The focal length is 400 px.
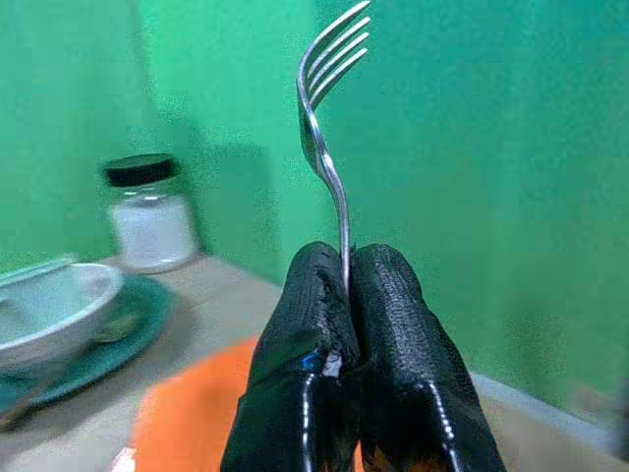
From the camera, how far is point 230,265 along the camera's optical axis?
0.56 meters

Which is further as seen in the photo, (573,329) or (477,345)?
(477,345)

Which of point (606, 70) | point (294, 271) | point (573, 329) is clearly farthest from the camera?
point (573, 329)

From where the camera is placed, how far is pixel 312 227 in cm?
41.7

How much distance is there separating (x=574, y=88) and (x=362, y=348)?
22.9cm

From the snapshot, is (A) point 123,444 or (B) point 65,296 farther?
(B) point 65,296

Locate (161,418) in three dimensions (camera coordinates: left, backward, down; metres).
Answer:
(0.095, -0.248, 0.117)

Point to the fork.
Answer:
[314, 136]

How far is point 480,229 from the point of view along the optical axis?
0.28 m

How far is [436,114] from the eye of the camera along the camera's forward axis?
11.12 inches

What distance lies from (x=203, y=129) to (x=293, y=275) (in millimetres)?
473

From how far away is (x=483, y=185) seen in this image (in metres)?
0.27

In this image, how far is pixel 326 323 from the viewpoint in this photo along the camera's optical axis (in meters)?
0.07

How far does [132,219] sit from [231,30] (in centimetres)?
27.6

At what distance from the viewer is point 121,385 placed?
0.35 metres

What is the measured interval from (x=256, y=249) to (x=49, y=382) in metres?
0.25

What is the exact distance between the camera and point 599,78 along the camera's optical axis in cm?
21.2

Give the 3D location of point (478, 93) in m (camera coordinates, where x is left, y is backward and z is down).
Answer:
(-0.107, -0.258, -0.089)
